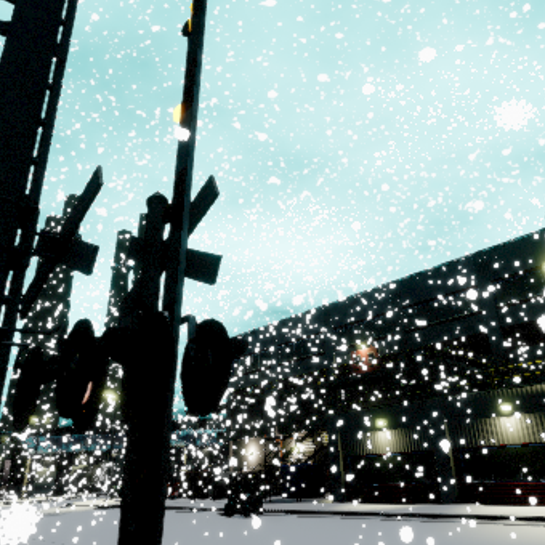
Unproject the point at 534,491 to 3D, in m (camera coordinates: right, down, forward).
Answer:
(11.88, 9.65, 23.53)

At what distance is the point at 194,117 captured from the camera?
16.3 ft

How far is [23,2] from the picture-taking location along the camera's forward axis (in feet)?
16.7

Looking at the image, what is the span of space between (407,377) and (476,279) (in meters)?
9.23

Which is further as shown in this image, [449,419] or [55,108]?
[449,419]

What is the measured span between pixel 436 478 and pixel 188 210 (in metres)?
27.2

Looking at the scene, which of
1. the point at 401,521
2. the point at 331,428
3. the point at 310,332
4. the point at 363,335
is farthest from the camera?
the point at 310,332

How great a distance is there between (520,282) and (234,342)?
110 ft

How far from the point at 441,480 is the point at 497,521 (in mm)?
6063

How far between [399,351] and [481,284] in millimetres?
8665

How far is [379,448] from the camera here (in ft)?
102

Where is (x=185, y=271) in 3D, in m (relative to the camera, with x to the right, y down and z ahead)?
(-0.76, -0.04, 4.80)

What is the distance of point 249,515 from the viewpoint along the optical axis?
31.8 metres

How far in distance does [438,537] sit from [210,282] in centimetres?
1883

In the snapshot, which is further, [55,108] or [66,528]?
[66,528]

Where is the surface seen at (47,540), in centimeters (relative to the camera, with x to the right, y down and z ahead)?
(-1012, 1204, 2701)

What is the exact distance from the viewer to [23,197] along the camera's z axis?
4.67m

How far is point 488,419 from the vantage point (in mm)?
25700

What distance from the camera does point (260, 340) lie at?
55447 mm

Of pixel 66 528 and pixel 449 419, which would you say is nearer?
pixel 449 419

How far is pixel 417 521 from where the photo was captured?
23866 millimetres

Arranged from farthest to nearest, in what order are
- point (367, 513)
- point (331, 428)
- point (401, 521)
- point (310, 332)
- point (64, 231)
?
1. point (310, 332)
2. point (331, 428)
3. point (367, 513)
4. point (401, 521)
5. point (64, 231)

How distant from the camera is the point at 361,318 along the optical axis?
44382 millimetres
